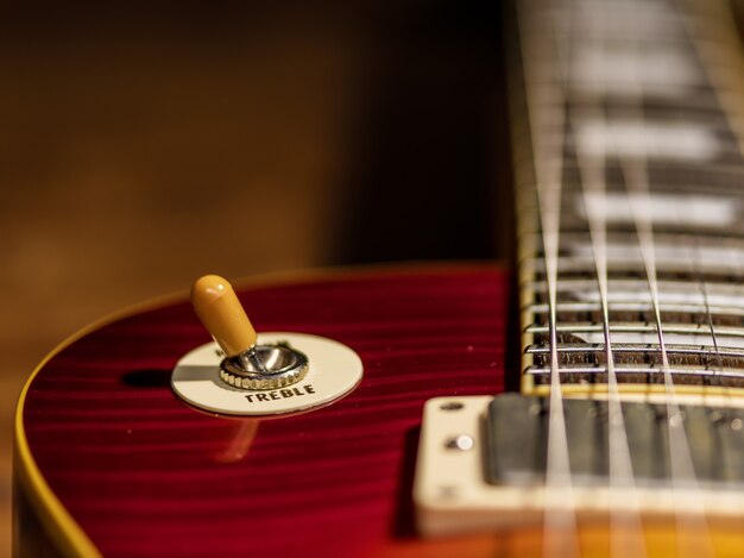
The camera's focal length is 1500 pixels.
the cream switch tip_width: 0.3 inches
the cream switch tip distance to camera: 11.4 inches
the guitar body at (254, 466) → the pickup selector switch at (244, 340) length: 1.3 inches
